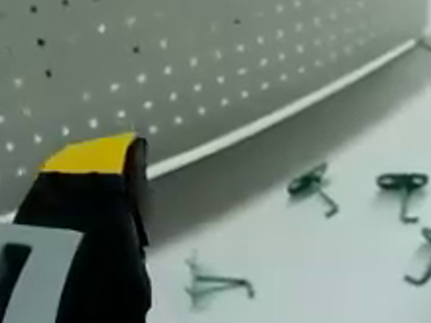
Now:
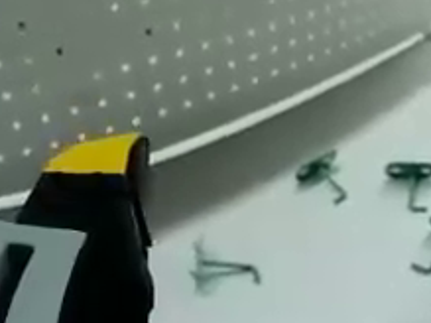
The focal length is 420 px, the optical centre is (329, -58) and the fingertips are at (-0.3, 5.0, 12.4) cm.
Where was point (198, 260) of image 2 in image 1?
[193, 276]
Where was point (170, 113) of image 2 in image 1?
[160, 130]
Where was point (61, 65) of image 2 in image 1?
[51, 87]
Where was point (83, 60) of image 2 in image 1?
[72, 81]
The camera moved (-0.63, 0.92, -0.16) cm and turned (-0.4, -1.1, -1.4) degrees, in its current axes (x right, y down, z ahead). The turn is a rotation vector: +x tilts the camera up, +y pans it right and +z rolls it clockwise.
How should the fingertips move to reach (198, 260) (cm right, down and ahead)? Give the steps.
Same point in image 1: (193, 276)
Lens distortion: too large to triangulate
Depth by eye ~ 21.8 cm
Right of the camera ~ -9.0 cm
Down from the camera ~ 22.0 cm
Offset = (right, down, depth) - fingertips = (-9.0, 22.0, 21.8) - (-0.3, 5.0, 12.4) = (-8.7, 17.0, 9.4) cm
Between the fingers? no
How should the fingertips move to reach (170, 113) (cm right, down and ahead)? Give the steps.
Same point in image 1: (160, 130)
Lens distortion: too large to triangulate
Depth by eye ~ 33.2 cm
Right of the camera ~ -14.1 cm
Down from the camera ~ 15.2 cm
Offset = (right, down, depth) - fingertips = (-14.1, 15.2, 33.2) - (-0.3, 5.0, 12.4) = (-13.8, 10.2, 20.8) cm
Between the fingers? no
